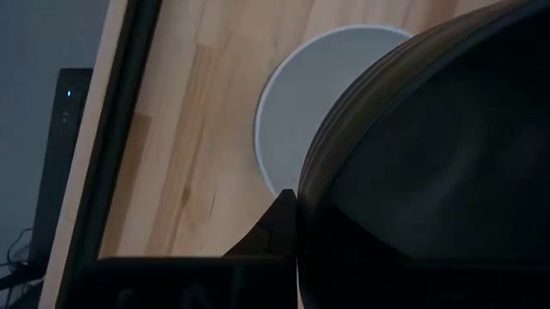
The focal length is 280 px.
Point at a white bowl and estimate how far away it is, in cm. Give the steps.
Location: (301, 103)
Endpoints: (258, 165), (364, 24)
Size in pixels = sqrt((364 - 258)^2 + (165 - 24)^2) = 176 px
Physical size: about 17.2 cm
Distance from the camera = focal length * physical size / size in pixels = 280 * 17.2 / 176 = 27.4 cm
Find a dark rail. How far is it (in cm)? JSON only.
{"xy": [130, 103], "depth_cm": 24.9}
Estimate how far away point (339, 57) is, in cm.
27.0
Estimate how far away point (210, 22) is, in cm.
25.4
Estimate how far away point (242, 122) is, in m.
0.27
